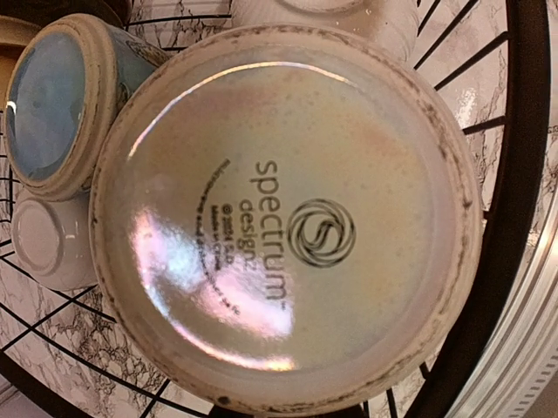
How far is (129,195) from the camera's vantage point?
5.6 centimetres

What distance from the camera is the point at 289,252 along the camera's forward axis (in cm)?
5.3

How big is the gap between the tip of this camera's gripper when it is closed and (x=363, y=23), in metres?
0.149

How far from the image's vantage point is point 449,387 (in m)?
0.064

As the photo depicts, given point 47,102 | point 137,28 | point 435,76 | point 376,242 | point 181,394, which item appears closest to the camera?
point 376,242

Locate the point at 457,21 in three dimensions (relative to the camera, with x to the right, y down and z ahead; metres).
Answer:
(0.135, -0.151, 0.167)

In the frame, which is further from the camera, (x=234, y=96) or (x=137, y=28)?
(x=137, y=28)

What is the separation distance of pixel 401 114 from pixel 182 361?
64 millimetres

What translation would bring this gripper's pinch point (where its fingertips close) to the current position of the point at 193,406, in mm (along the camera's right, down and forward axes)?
(-103, 164, 182)

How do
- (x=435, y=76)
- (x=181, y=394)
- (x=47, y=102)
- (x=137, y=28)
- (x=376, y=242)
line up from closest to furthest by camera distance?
1. (x=376, y=242)
2. (x=47, y=102)
3. (x=435, y=76)
4. (x=137, y=28)
5. (x=181, y=394)

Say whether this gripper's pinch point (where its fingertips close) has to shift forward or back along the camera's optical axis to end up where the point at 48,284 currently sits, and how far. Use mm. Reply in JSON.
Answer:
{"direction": "forward", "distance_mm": 89}

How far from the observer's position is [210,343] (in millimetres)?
54

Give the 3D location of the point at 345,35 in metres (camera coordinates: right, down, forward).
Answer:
(0.012, -0.034, 0.048)

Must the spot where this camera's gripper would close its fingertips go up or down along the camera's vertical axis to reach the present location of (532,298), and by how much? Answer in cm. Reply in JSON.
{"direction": "down", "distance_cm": 2.3}

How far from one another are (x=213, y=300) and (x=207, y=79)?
43mm

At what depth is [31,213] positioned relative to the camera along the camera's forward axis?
0.168 m

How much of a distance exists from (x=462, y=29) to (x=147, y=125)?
0.242 m

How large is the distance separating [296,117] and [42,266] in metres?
0.232

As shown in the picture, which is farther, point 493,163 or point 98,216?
point 493,163

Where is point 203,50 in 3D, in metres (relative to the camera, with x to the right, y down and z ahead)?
(-0.016, -0.033, 0.052)

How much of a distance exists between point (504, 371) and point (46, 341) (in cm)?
58.6

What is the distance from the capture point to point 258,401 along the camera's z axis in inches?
1.99

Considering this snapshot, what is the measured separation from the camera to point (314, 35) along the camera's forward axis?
0.049 meters

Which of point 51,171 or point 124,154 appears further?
point 51,171

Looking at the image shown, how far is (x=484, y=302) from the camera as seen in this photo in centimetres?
6.1

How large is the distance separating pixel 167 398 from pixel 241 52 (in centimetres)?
36.0

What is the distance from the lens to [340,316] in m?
0.050
